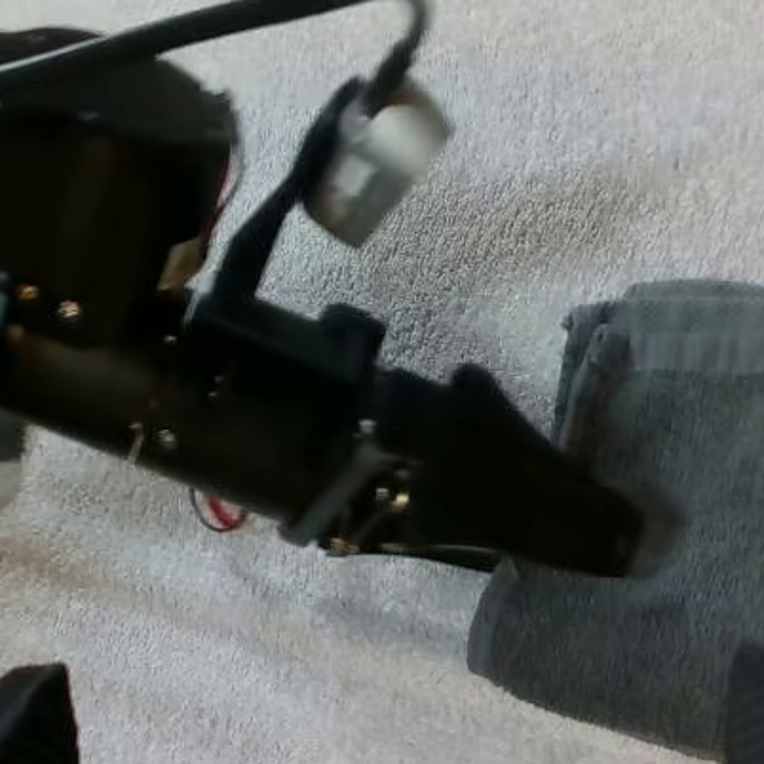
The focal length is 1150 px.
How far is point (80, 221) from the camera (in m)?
0.27
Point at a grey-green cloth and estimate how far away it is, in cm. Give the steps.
Location: (759, 417)
Endpoints: (698, 284), (698, 751)
Apparent size = 751 - 284 = 467 px
Real size ≈ 16.0 cm
Distance = focal length × real size / apparent size = 1150 × 16.0 / 467 = 39.4 cm
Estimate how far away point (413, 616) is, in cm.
42.8
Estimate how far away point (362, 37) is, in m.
0.52
